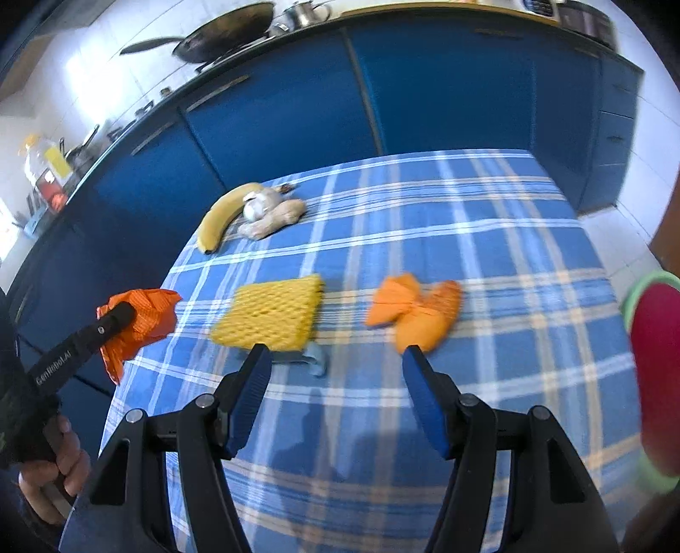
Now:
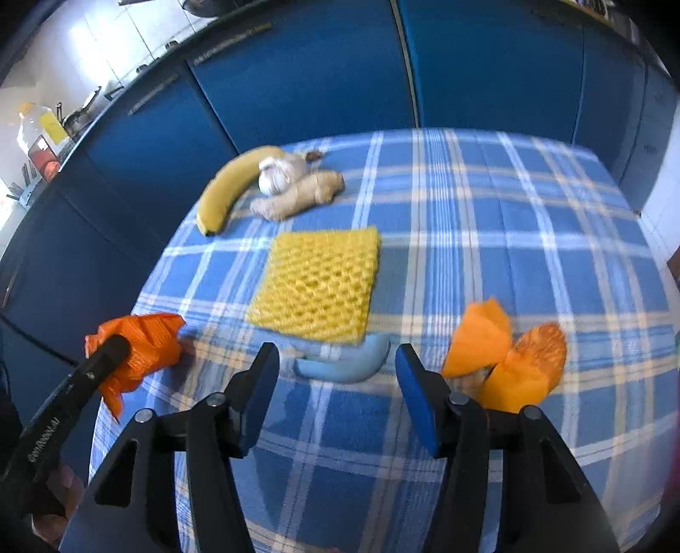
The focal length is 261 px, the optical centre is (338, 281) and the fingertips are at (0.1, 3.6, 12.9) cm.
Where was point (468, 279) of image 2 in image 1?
[392, 262]
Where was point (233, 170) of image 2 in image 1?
[224, 203]
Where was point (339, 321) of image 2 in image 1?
[294, 309]
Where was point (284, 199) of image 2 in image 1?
[263, 223]
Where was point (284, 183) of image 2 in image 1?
[263, 211]
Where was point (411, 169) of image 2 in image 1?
[357, 191]
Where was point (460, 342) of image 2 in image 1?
[376, 301]
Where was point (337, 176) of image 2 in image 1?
[302, 203]
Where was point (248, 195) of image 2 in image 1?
[237, 221]
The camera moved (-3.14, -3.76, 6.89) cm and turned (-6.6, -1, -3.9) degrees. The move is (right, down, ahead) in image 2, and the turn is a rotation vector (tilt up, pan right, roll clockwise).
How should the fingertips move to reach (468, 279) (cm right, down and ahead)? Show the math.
Match in image 1: (392, 262)
Lens distortion: too large to triangulate
Depth ≈ 15.5 cm
Right of the camera ≈ 8.5 cm
Down from the camera ≈ -0.2 cm
Offset = (right, down, depth) - fingertips = (8.5, -0.2, 15.5) - (0.1, 3.6, 12.9) = (8.4, -3.8, 2.6) cm
Is that point where the fingertips would close? no
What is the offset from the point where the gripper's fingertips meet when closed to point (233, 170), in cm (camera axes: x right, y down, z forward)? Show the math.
Match in image 1: (224, 203)
Lens distortion: too large to triangulate
Depth ≈ 27.3 cm
Right of the camera ≈ -12.5 cm
Down from the camera ≈ -13.2 cm
Offset = (right, down, depth) - fingertips = (-12.5, -13.2, 27.3) - (0.1, 3.6, 12.9) = (-12.6, -16.8, 14.4) cm
Is that point where the fingertips would close? no
